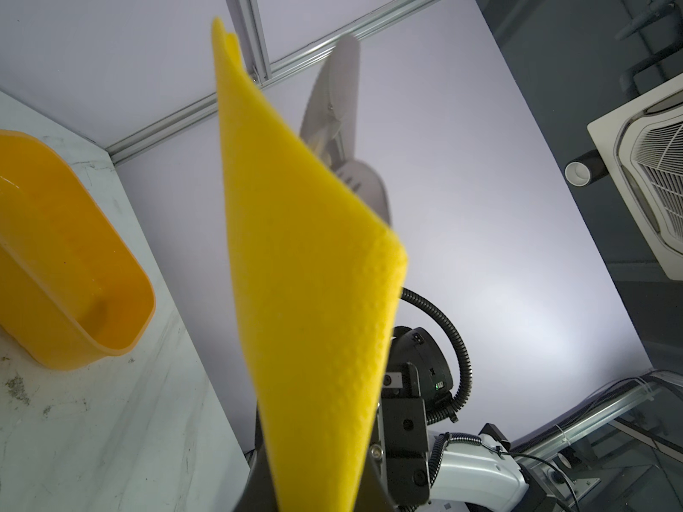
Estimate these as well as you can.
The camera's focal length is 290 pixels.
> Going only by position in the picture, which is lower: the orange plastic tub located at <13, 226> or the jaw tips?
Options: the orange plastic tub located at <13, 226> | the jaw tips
the jaw tips
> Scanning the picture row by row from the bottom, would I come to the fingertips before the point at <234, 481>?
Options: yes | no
no
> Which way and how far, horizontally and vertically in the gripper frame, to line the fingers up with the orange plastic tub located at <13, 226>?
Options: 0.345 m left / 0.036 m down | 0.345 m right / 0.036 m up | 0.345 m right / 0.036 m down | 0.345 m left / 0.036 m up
0.345 m left / 0.036 m down
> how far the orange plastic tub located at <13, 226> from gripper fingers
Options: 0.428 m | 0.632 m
0.428 m
